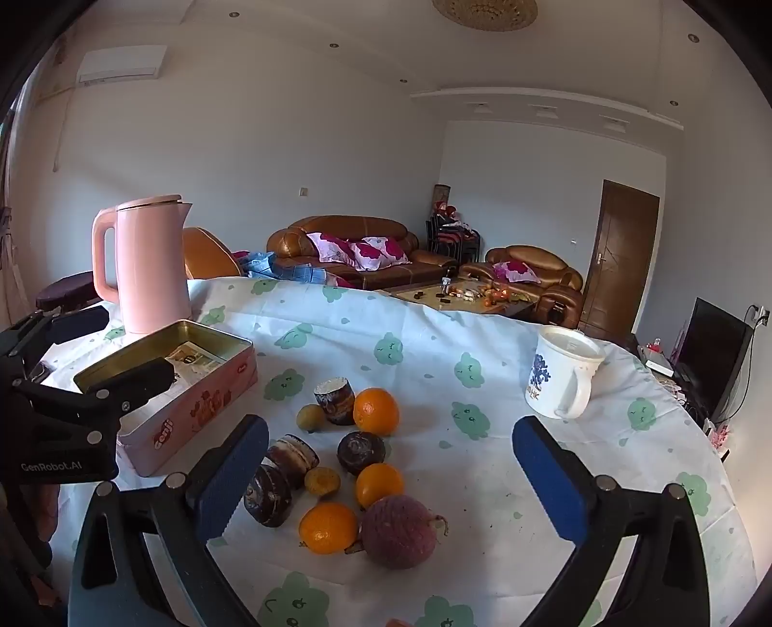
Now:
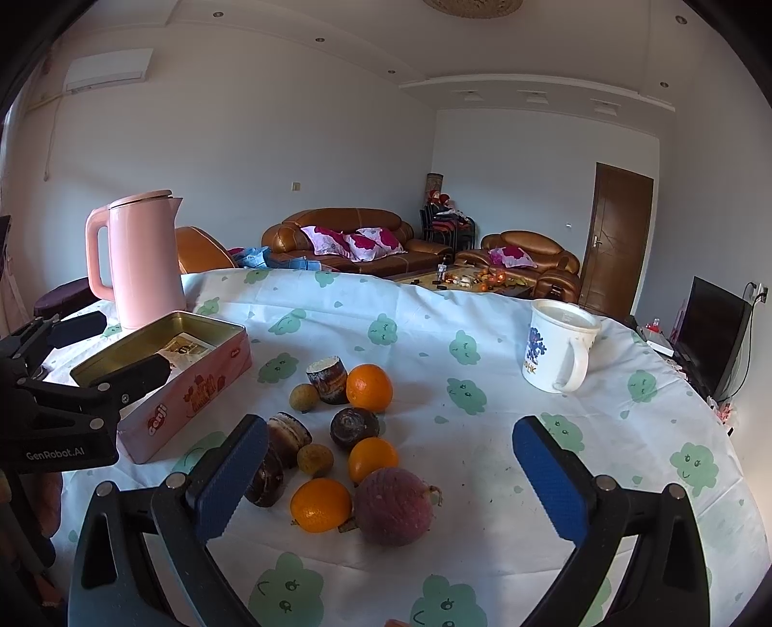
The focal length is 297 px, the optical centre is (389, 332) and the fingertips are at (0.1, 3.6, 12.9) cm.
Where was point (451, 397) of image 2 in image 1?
[455, 422]
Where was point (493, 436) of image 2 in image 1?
[495, 461]
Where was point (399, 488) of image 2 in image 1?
[406, 516]
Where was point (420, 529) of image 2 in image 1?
[425, 554]
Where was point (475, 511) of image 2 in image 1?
[475, 537]
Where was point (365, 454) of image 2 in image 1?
[372, 479]
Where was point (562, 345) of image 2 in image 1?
[566, 373]
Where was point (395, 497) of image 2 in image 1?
[402, 524]
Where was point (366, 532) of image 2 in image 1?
[372, 555]
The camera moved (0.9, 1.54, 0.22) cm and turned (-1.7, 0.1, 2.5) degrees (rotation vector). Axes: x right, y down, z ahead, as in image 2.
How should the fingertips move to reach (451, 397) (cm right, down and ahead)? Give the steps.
In image 1: (455, 422)
Lens distortion: too large to triangulate
Estimated depth ≈ 30.8 cm
Right of the camera ≈ 6.6 cm
Down from the camera ≈ 7.0 cm
Offset = (right, down, depth) - fingertips = (6.6, 7.0, 30.8) - (0.1, 3.6, 12.9) = (6.5, 3.4, 17.9) cm
Between the fingers? no
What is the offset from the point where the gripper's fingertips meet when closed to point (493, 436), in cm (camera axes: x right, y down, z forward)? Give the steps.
In image 1: (495, 461)
Lens distortion: too large to triangulate
Estimated depth ≈ 25.6 cm
Right of the camera ≈ 9.8 cm
Down from the camera ≈ 9.8 cm
Offset = (right, down, depth) - fingertips = (9.8, 9.8, 25.6) - (0.1, 3.6, 12.9) = (9.7, 6.2, 12.7) cm
Between the fingers? no
